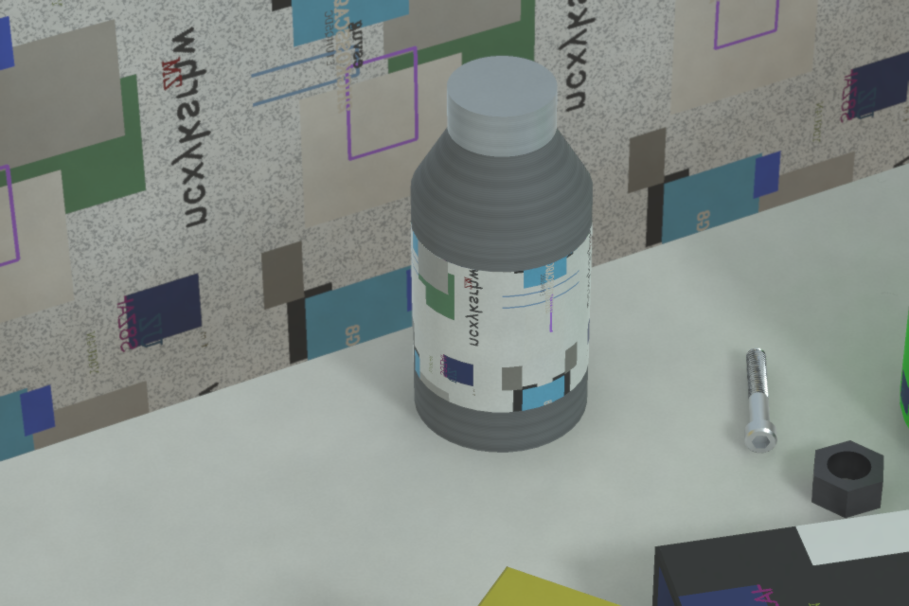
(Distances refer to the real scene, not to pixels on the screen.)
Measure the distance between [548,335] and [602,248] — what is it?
1.733 feet

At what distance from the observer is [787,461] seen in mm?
857

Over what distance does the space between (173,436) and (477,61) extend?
0.14m

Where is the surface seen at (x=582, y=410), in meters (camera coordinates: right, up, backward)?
(0.037, -0.031, -0.873)

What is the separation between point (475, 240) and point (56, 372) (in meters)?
0.47

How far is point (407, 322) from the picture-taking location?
133.2cm

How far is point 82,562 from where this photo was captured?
2.706 ft

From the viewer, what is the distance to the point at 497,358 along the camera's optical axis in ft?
2.75

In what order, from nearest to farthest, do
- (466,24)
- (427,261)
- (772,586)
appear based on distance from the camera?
(772,586), (427,261), (466,24)

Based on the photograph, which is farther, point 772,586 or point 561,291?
point 561,291

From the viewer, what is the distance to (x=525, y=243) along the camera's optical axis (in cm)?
81.7

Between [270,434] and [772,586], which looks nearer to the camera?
[772,586]

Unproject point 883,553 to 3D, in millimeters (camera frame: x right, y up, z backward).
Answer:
(112, -66, -786)

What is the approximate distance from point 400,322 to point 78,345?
15.5 cm

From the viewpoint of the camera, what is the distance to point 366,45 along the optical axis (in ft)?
4.05

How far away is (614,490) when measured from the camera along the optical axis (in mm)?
848

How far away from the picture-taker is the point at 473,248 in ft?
2.69
